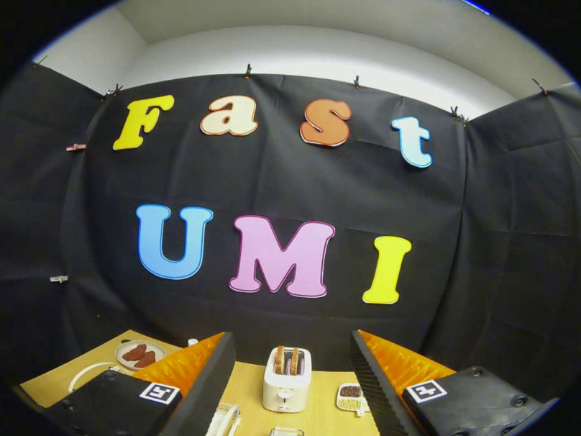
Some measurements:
1. I'm wondering how far the toaster at pixel (287,380) is from the surface at (413,337).
roughly 67.4 cm
2. From the camera, how far is the surface at (369,315)?
roughly 78.7 cm
